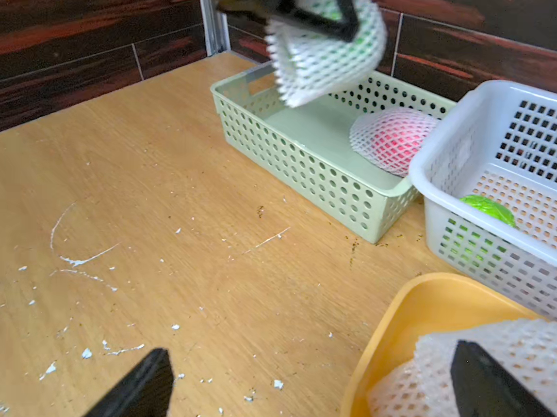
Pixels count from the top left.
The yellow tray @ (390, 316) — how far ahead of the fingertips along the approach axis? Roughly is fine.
Approximately 104 mm.

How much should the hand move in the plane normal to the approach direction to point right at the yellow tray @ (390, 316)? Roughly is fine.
It's 58 mm right and 99 mm down in the gripper's frame.

